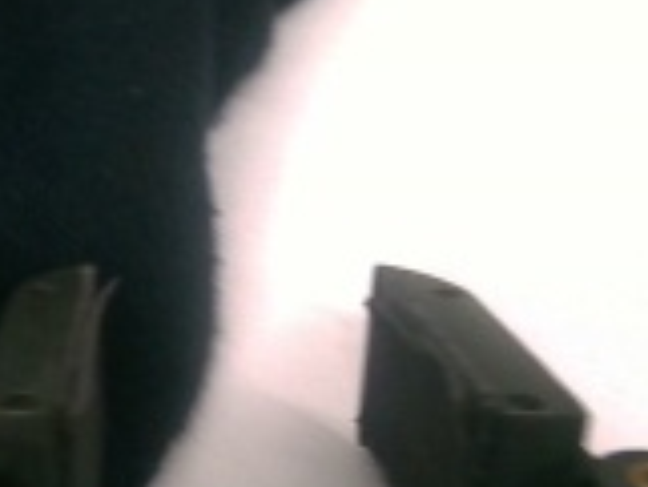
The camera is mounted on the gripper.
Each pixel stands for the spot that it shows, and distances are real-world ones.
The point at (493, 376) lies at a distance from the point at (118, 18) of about 8.4 cm.
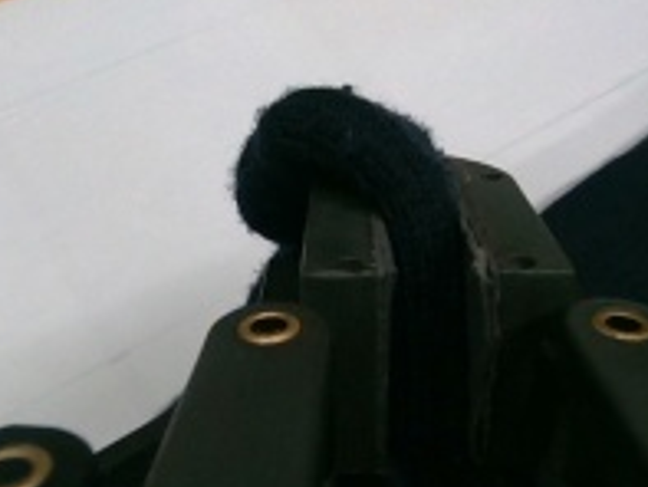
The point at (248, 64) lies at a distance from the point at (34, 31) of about 7.9 cm.
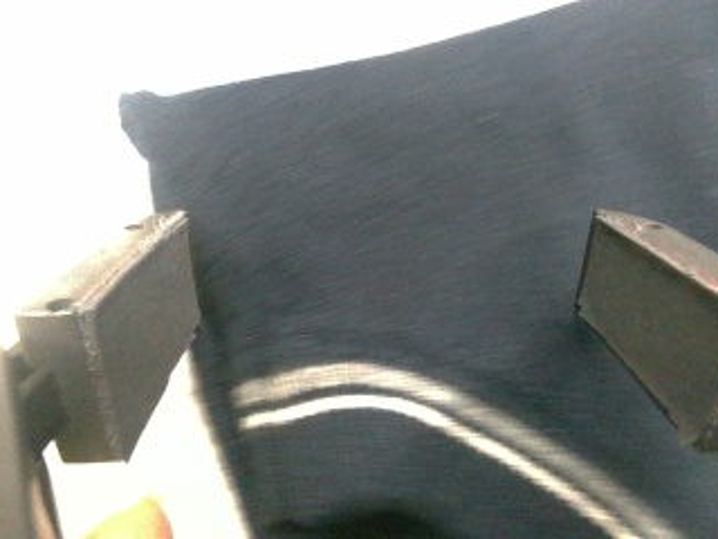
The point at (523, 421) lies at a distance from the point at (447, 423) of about 1.6 cm.
